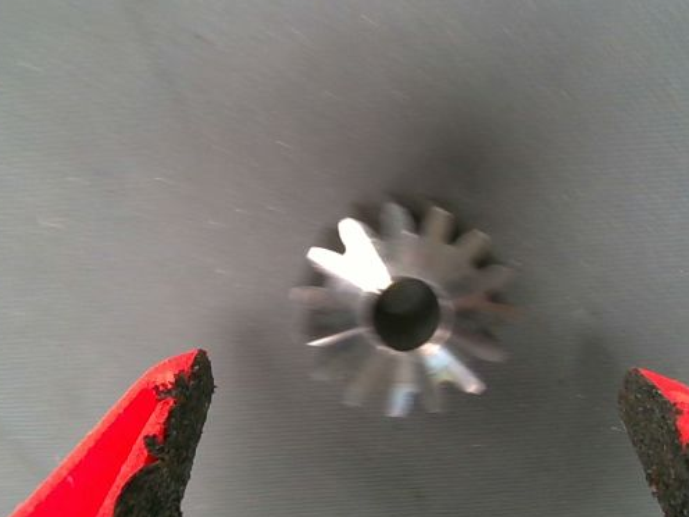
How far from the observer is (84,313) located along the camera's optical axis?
129 millimetres

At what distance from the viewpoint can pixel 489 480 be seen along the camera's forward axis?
0.136 metres

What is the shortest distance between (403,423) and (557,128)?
79mm

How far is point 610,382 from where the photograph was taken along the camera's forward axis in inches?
5.14

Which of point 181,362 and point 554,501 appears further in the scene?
point 554,501

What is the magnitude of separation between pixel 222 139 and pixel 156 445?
0.229 feet

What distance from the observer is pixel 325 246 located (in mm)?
124

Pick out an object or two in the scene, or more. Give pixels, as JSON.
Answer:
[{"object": "loose gear", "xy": [402, 306]}]

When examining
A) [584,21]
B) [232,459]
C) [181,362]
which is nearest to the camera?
[181,362]

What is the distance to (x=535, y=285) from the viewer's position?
0.412ft

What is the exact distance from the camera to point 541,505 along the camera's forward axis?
138 millimetres

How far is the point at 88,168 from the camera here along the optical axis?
4.83 inches

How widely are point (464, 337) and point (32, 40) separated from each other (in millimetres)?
114

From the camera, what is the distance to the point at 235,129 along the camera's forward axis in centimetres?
12.0

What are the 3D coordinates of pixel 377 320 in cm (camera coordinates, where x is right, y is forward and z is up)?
(0.7, 12.1, -1.4)

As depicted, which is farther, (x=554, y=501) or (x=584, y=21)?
(x=554, y=501)

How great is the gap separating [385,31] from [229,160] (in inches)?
1.74

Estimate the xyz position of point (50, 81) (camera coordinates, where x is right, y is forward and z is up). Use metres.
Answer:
(-0.064, 0.119, 0.039)
